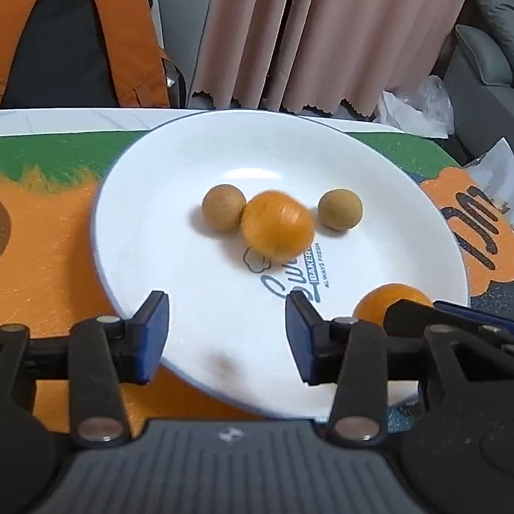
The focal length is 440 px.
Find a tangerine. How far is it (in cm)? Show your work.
Position in the image: (277, 225)
Opposite edges: (246, 205), (308, 247)
Apparent size = sqrt((308 - 246)^2 + (247 - 205)^2) = 75 px
Real size: about 3.8 cm
Depth = focal length * real size / apparent size = 440 * 3.8 / 75 = 22.3 cm
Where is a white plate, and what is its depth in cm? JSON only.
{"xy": [228, 344], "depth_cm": 19.7}
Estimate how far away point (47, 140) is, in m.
0.289
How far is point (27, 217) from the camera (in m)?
0.238
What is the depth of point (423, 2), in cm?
150.6
